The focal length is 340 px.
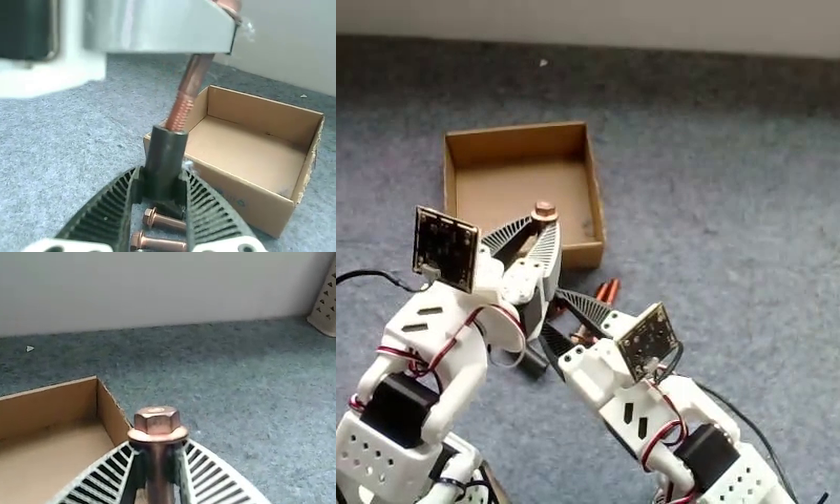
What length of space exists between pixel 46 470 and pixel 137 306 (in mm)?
280

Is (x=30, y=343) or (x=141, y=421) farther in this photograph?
(x=30, y=343)

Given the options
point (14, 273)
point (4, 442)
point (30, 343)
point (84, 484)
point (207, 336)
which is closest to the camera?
point (84, 484)

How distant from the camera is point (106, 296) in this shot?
1.538ft

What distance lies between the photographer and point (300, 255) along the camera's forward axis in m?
0.555

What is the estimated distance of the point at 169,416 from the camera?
0.120m

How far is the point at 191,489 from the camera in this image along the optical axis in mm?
97

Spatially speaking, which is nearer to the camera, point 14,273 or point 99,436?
point 99,436

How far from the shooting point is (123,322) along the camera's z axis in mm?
505

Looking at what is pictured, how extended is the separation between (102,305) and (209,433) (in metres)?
0.237

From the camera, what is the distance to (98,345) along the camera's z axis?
46.4 cm

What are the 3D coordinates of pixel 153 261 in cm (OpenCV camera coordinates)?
(-1.9, -15.8, 46.4)

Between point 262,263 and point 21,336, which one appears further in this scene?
point 262,263

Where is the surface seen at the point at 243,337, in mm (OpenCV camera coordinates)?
(124, -65, 551)

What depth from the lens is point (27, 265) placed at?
0.405 metres

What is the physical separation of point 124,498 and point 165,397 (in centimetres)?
30.6

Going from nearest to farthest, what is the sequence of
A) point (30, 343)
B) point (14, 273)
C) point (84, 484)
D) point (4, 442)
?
point (84, 484), point (4, 442), point (14, 273), point (30, 343)

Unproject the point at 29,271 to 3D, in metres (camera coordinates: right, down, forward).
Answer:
(-0.165, -0.126, 0.410)

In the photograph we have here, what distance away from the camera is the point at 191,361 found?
473mm

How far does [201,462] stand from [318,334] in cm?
56.7

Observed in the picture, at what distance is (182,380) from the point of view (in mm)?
434

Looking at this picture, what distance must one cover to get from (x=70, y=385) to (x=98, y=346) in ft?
0.487
